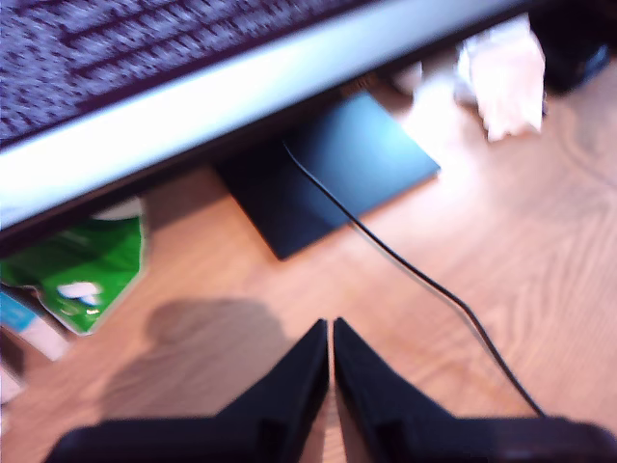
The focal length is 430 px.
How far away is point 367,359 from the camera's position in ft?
0.338

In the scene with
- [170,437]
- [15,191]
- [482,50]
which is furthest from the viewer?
[482,50]

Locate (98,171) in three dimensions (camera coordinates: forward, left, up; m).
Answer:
(0.240, 0.121, 0.038)

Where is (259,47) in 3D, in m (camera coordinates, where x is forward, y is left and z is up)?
(0.246, 0.033, 0.108)

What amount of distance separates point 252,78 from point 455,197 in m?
0.235

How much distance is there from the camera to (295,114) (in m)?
0.295

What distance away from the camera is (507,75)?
44.8 centimetres

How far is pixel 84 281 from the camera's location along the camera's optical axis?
0.340 m

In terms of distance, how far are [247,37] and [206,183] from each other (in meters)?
0.195

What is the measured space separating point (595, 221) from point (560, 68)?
189mm

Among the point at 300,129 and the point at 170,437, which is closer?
the point at 170,437

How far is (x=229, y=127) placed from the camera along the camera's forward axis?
0.272 metres

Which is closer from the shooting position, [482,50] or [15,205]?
[15,205]

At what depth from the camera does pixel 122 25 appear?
0.647 ft

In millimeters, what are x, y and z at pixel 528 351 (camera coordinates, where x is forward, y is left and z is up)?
(336, -161, -85)

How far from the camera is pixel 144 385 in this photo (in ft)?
1.030

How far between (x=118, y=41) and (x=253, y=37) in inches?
2.78

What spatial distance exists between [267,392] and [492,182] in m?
0.387

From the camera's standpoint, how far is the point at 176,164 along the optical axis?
26.7 centimetres

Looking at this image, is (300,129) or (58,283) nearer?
(58,283)

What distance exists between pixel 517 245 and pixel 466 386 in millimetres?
138

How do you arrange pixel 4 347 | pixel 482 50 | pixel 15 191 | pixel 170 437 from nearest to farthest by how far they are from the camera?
pixel 170 437 → pixel 15 191 → pixel 4 347 → pixel 482 50

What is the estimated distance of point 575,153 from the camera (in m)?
0.444
